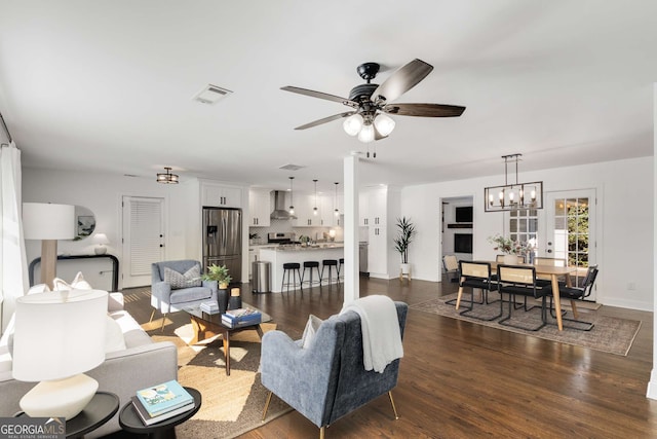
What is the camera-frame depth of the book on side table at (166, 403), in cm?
154.8
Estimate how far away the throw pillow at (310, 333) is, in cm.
227.7
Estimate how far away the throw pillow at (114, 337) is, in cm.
238.3
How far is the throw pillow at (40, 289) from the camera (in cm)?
333.4
